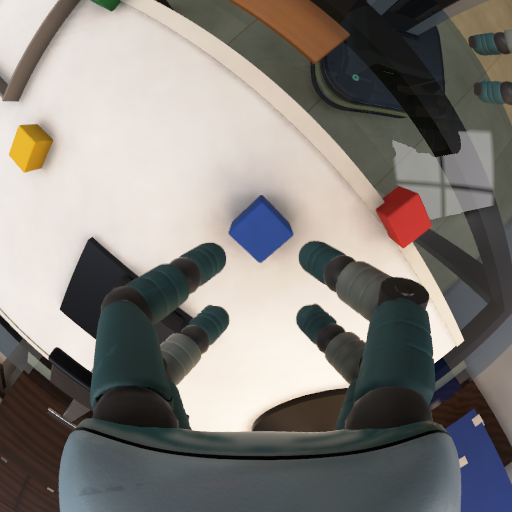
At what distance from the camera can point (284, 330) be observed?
0.854 feet

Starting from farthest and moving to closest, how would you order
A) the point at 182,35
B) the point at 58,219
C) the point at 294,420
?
1. the point at 294,420
2. the point at 58,219
3. the point at 182,35

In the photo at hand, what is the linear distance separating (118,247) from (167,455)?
0.23m

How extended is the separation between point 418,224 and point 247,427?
15.69 inches

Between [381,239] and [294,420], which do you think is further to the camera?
[294,420]

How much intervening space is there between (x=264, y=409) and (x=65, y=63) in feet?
1.64

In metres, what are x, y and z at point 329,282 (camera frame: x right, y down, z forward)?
(0.029, 0.011, 0.097)

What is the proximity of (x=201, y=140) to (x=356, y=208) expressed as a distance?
0.14 metres

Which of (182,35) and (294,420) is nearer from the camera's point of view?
(182,35)

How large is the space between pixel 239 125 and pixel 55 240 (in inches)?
9.13

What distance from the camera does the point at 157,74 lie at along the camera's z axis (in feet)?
0.51

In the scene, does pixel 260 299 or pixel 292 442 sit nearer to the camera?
pixel 292 442

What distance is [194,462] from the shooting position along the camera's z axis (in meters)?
0.03

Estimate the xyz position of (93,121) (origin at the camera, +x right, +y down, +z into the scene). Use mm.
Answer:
(-146, -121, 169)

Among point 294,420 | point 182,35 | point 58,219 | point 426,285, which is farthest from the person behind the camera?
point 294,420

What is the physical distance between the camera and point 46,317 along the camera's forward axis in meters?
0.27

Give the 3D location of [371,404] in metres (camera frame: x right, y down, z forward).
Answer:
(0.022, 0.028, 0.039)

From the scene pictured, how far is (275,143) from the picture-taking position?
18.2 centimetres

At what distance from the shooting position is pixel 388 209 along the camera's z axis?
0.604 feet

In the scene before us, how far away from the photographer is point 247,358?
28.0 centimetres

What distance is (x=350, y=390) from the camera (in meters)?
0.08

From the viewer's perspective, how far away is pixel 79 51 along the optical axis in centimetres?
13.6

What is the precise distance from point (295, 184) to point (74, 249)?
23.6 cm
